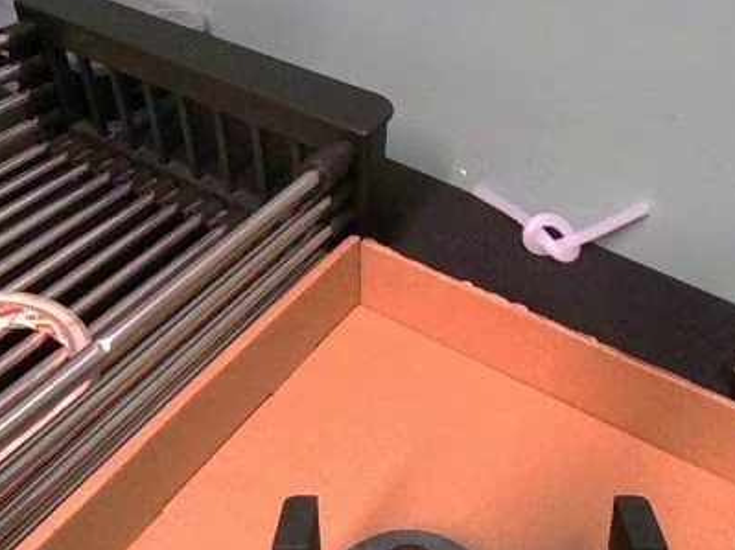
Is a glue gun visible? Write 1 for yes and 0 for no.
0
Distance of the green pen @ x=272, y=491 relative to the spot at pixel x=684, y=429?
This image doesn't seem to have a green pen in it.
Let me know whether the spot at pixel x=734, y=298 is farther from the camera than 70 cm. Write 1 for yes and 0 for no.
0
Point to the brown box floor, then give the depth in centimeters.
x=455, y=436, 29.3 cm
